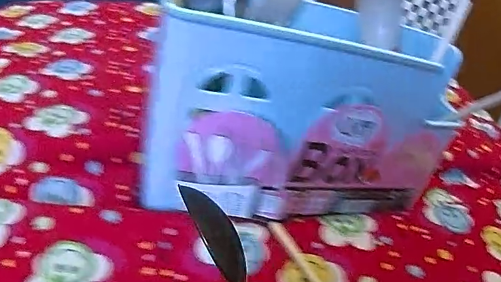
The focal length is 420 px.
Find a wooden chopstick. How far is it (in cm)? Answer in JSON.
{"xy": [280, 233], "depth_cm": 23.0}
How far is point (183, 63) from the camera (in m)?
0.177
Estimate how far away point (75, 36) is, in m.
0.365
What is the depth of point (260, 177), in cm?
21.8
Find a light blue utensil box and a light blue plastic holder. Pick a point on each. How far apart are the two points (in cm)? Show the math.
Light blue utensil box: at (280, 122), depth ≈ 20.0 cm
Light blue plastic holder: at (280, 75), depth ≈ 18.5 cm
Gap in the image plane ≈ 1.9 cm
Depth gap = 20.0 - 18.5 = 1.5 cm
Distance = sqrt(gap in the image plane^2 + depth gap^2) = sqrt(1.9^2 + 1.5^2) = 2.4 cm
